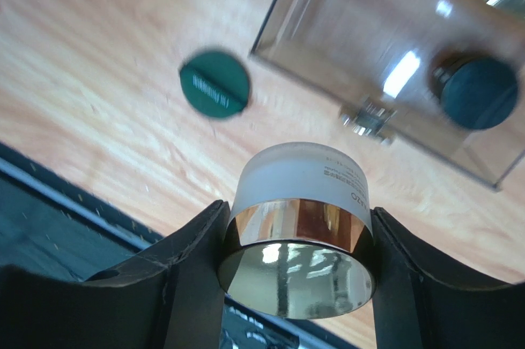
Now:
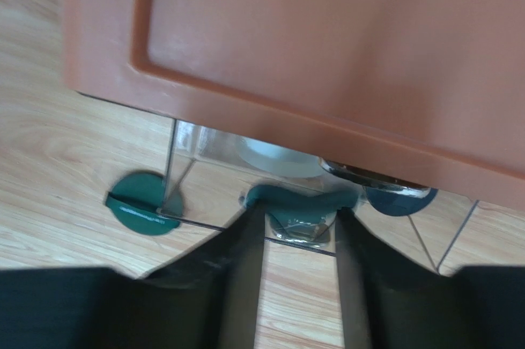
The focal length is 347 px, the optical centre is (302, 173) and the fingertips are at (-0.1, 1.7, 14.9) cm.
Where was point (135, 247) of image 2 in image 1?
[191, 130]
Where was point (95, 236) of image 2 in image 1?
[157, 110]
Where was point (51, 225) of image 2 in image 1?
[120, 89]
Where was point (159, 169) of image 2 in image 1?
[237, 53]
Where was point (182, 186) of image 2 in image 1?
[254, 75]
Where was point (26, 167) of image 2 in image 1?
[116, 24]
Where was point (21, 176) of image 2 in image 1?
[109, 33]
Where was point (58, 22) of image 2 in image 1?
out of view
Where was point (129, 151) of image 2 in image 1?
[214, 26]
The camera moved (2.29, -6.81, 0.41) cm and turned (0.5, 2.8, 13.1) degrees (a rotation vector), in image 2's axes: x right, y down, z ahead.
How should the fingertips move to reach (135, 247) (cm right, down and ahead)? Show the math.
Match in image 1: (191, 130)
Lens distortion: small
With the camera's turn undone = (191, 130) rotated by (-0.5, -2.8, -13.1) degrees = (166, 161)
Disparity in y = 161 - 247 = -86 px
Pixels from centre = 161 - 173 = -12 px
Depth = (focal length * move down - pixels from centre * move ahead) / disparity = (347 * (-6.81) - (-12) * 0.41) / (-86) = (-2363.07 - (-4.92)) / (-86) = -2358.15 / (-86) = 27.4 cm
Right of the camera = (x - centre x) * depth / focal length = (135 - 302) * 27.4 / 347 = -13.2 cm
Down from the camera = (y - centre y) * depth / focal length = (247 - 173) * 27.4 / 347 = 5.8 cm
From the fingertips = (right, down, depth) - fingertips = (-13.2, 5.8, 27.4) - (-0.1, 1.7, 14.9) = (-13.1, 4.1, 12.5) cm
Would closing now pinch that exact spot? no
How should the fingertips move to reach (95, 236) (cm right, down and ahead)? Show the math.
Match in image 1: (157, 110)
Lens distortion: small
With the camera's turn undone = (157, 110) rotated by (-0.5, -2.8, -13.1) degrees = (126, 149)
Disparity in y = 149 - 236 = -87 px
Pixels from centre = 149 - 173 = -24 px
Depth = (focal length * move down - pixels from centre * move ahead) / disparity = (347 * (-6.81) - (-24) * 0.41) / (-87) = (-2363.07 - (-9.84)) / (-87) = -2353.23 / (-87) = 27.0 cm
Right of the camera ~ -16.3 cm
Down from the camera ~ 5.0 cm
From the fingertips = (right, down, depth) - fingertips = (-16.3, 5.0, 27.0) - (-0.1, 1.7, 14.9) = (-16.2, 3.3, 12.1) cm
Would closing now pinch that exact spot? no
